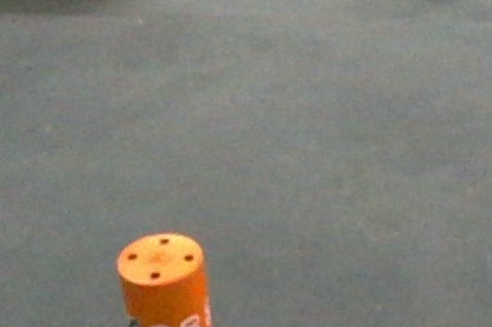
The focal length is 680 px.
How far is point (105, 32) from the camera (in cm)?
98.9
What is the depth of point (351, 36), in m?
1.002
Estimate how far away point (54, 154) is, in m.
0.650
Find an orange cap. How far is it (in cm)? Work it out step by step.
Pixel: (167, 312)
Edges: (134, 319), (209, 301)
Apparent span = sqrt((209 - 134)^2 + (319 - 301)^2) = 77 px
Physical span ≈ 4.0 cm
Depth = focal length * physical span / apparent span = 680 * 4.0 / 77 = 35.3 cm
